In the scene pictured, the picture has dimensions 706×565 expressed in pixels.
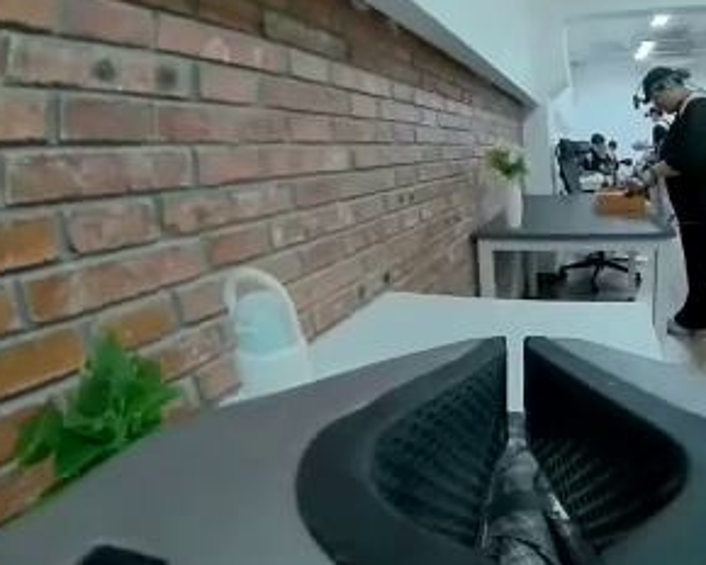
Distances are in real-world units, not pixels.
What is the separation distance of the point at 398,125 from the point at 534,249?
0.80 m

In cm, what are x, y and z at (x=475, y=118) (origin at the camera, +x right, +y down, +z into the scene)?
(51.5, -72.5, 148.1)

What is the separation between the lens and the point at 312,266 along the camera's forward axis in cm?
77.2

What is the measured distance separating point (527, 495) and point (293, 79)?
2.319 ft

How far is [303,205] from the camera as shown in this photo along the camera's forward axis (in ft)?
2.40

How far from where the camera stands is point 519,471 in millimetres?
322

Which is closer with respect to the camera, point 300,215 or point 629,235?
point 300,215

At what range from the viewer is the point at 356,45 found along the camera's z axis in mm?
765

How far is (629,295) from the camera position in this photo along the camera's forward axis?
7.310 ft

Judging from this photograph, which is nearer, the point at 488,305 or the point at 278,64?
the point at 278,64

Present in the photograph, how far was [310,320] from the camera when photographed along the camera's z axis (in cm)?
78.2

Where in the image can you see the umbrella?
(522, 529)

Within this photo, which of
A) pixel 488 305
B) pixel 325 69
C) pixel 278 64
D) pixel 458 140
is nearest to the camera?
pixel 278 64

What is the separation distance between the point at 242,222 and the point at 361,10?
0.57 m

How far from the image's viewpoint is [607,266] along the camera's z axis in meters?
2.64

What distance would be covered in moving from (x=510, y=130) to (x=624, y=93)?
2964 mm

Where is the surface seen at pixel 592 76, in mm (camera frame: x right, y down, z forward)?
(2894, -2531, 3448)

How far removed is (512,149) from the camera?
4.233 feet
